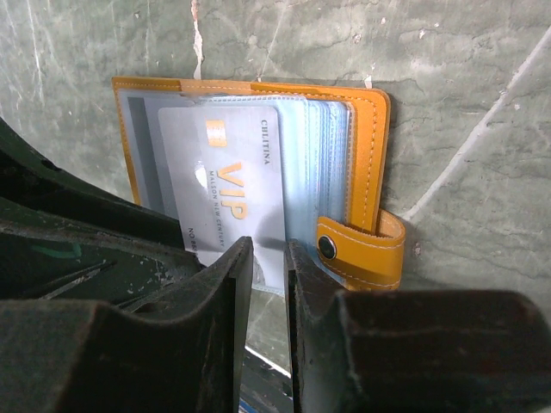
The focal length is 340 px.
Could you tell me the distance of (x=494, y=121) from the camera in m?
0.095

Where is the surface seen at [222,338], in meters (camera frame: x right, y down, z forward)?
(-0.013, 0.030, 0.076)

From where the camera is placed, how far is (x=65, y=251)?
0.133 m

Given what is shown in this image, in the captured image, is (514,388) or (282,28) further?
(282,28)

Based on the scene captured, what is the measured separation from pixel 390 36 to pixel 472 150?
0.043m

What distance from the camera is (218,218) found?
16.2 cm

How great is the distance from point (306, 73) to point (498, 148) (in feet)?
0.224

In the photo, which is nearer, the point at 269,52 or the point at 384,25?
the point at 384,25

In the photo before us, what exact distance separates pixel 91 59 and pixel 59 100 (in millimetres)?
69

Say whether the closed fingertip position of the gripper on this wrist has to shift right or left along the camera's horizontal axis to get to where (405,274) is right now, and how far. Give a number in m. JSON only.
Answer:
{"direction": "right", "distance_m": 0.050}

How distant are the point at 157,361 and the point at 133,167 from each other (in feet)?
0.566

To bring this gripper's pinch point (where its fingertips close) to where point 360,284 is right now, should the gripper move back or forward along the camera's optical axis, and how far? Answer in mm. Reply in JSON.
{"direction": "back", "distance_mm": 25}

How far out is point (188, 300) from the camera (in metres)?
0.080

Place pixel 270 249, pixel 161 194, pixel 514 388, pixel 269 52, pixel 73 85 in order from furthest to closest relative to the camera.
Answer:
pixel 73 85 → pixel 161 194 → pixel 270 249 → pixel 269 52 → pixel 514 388

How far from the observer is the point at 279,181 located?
0.443ft

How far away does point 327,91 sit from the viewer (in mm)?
121

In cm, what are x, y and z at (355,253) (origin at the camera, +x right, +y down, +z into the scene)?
(2.6, 1.7, 11.9)

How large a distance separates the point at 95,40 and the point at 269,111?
14.4cm

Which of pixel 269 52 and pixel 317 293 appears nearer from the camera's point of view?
pixel 317 293

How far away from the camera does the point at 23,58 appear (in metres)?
0.268

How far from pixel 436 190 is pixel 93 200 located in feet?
0.473

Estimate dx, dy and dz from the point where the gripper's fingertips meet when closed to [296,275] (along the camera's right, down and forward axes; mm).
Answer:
(7, 4, -51)

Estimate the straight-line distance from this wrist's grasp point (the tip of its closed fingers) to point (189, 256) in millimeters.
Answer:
39

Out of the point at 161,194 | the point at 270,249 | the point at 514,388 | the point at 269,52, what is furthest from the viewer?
the point at 161,194

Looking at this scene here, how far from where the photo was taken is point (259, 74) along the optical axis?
0.138 metres

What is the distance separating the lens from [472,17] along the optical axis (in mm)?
90

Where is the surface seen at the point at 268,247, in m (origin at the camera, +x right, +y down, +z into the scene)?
(-0.006, 0.020, 0.153)
